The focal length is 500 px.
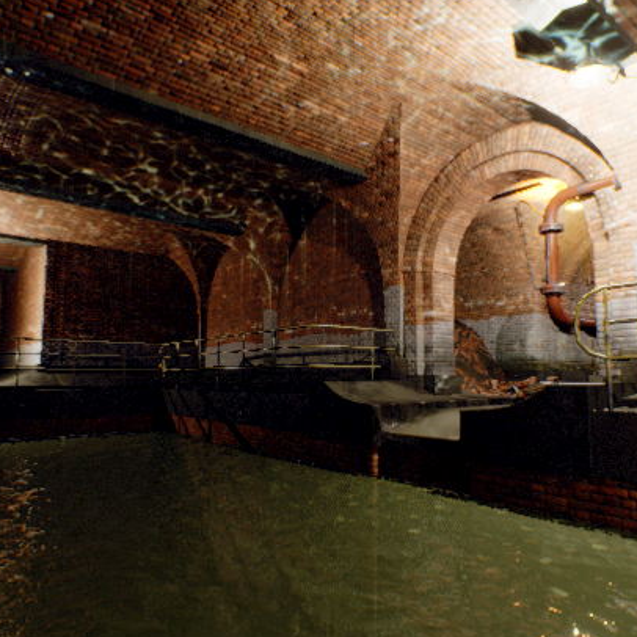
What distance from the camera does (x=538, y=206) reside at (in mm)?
12142

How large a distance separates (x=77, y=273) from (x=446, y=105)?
12486 millimetres

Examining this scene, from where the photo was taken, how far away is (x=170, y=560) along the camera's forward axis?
13.2 metres

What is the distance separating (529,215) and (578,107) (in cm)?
591

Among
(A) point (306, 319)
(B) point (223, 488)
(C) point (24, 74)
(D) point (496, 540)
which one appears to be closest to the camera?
(D) point (496, 540)

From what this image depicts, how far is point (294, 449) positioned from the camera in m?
9.48

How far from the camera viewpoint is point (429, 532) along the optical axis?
7008 mm

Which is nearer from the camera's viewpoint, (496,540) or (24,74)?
(496,540)

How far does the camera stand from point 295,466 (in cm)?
869

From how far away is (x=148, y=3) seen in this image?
6.16 meters

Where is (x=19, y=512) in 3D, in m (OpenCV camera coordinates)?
(-7.23, 4.75, 12.65)

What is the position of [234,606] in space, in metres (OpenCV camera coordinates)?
(-1.71, 6.01, 10.44)

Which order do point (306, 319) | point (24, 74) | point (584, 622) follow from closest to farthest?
point (584, 622) < point (24, 74) < point (306, 319)

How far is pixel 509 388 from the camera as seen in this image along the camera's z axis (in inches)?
515

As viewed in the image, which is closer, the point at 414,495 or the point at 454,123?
the point at 414,495

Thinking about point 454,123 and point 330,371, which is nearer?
point 454,123

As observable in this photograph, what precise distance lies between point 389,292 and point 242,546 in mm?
6274

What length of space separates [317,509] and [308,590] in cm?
148

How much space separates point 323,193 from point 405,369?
14.0 ft

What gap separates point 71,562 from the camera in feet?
42.7

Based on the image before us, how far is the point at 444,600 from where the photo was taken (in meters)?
6.70

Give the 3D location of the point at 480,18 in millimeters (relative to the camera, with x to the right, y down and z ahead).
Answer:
(1928, -3524, 5878)

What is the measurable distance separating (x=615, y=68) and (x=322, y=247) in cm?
781
